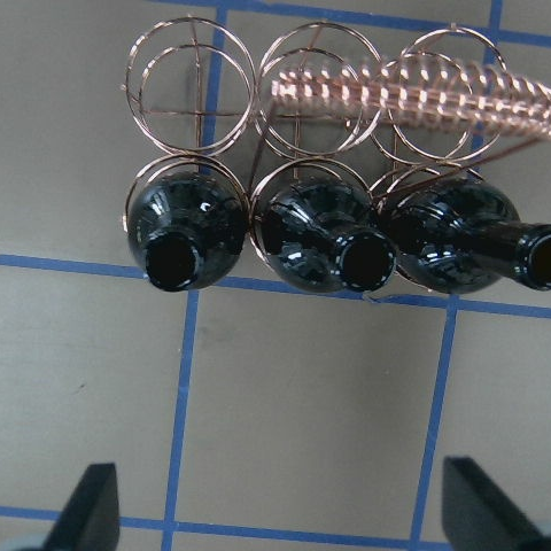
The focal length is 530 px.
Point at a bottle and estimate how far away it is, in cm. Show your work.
Location: (459, 235)
Opposite edges: (479, 181), (483, 287)
Size in the image = √((483 − 479)² + (287 − 181)²) = 106 px
Real size ≈ 6.2 cm
Distance from the camera = focal length × real size ÷ size in the image = 530 × 6.2 ÷ 106 = 31.0 cm
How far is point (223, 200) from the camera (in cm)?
30.7
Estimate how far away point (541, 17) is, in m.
0.457
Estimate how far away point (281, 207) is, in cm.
32.1
